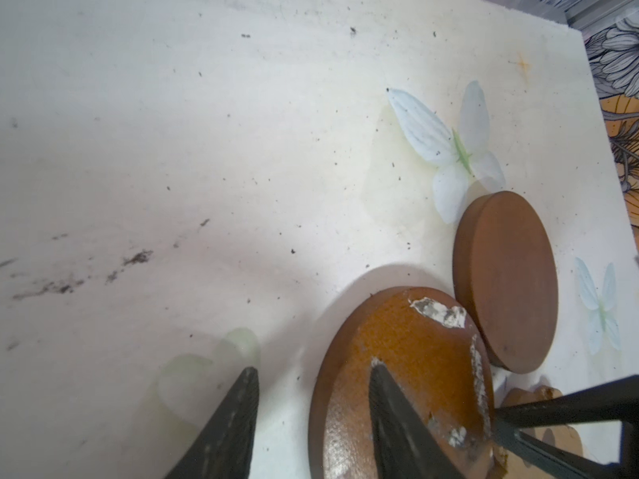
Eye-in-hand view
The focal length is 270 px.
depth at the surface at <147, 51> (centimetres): 9.3
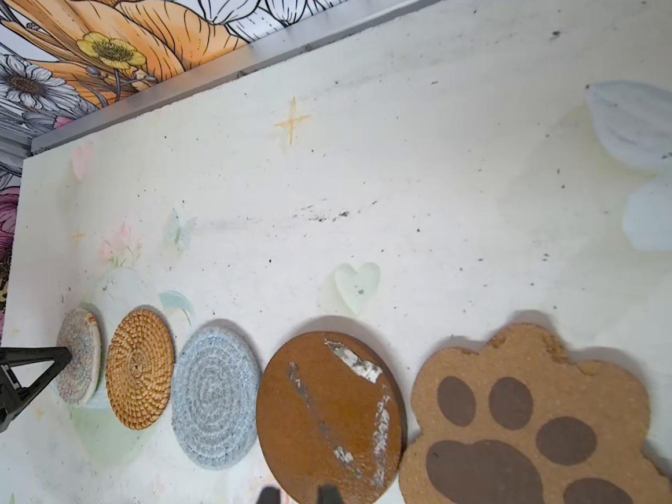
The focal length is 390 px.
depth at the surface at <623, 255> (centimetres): 20.2
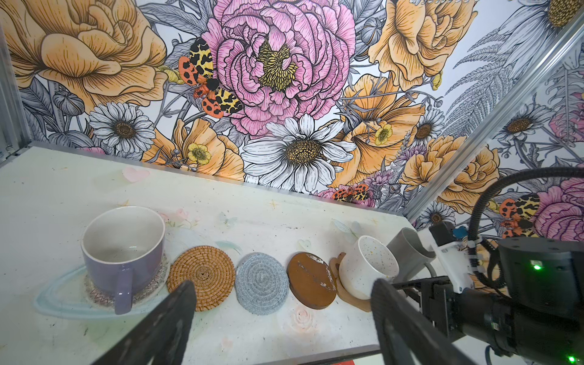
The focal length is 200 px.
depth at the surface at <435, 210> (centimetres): 79.8
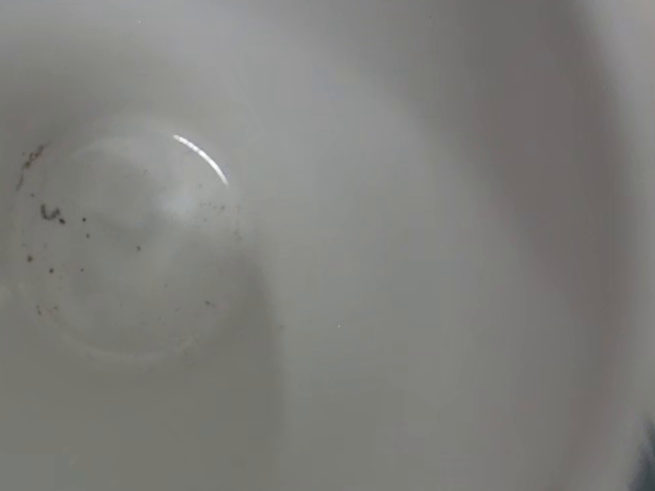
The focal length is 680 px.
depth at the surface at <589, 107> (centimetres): 5.0
